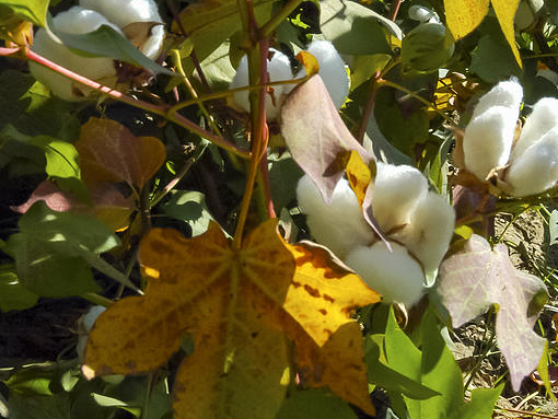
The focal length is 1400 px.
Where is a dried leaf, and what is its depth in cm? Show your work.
Pixel: (498, 292)
Endpoints: (462, 251), (536, 365)
Apparent size = sqrt((536 - 462)^2 + (365 - 251)^2) = 136 px
Real size ≈ 6.8 cm
Depth = focal length * real size / apparent size = 1400 * 6.8 / 136 = 70.0 cm
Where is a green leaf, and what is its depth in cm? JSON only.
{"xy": [452, 410], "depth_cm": 71.9}
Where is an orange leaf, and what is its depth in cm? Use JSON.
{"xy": [216, 333], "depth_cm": 63.5}
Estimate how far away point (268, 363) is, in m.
0.626
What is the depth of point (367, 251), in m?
0.650
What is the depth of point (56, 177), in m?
0.721
